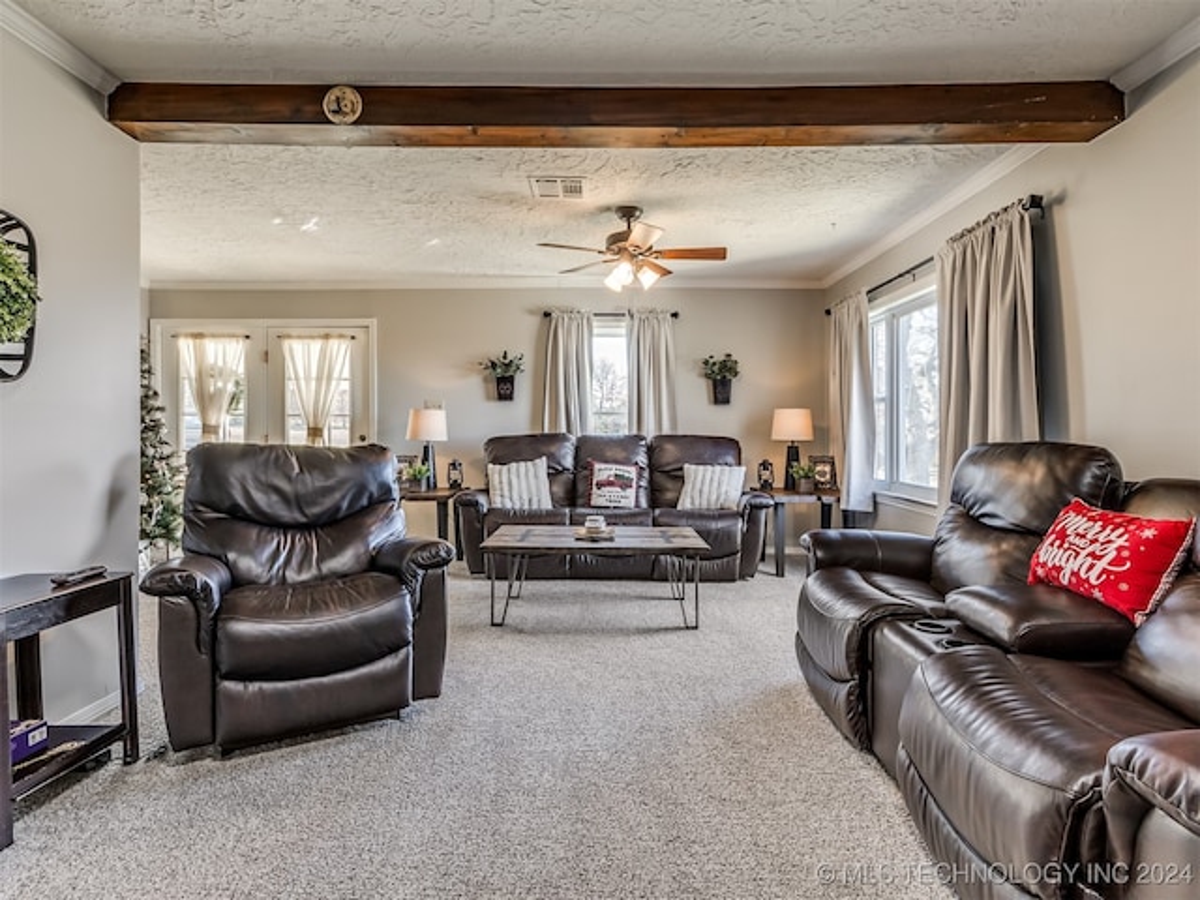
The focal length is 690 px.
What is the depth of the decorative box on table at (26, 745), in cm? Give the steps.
Opposite edges: (16, 720), (16, 765)
Real size parallel to the image plane ≈ 13.5 cm
Apparent size = 765 - 720 = 45 px
Distance from the camera = focal length * real size / apparent size = 690 * 13.5 / 45 = 207.0 cm
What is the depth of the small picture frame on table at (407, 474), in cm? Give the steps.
Opposite edges: (397, 454), (400, 493)
Real size parallel to the image plane ≈ 33.2 cm
Apparent size = sqrt((400 - 397)^2 + (493 - 454)^2) = 39 px
Distance from the camera = focal length * real size / apparent size = 690 * 33.2 / 39 = 587.4 cm
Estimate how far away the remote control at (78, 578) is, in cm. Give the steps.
Opposite edges: (50, 583), (107, 570)
Real size parallel to the image plane ≈ 18.4 cm
Apparent size = sqrt((107 - 50)^2 + (583 - 570)^2) = 58 px
Distance from the camera = focal length * real size / apparent size = 690 * 18.4 / 58 = 218.9 cm
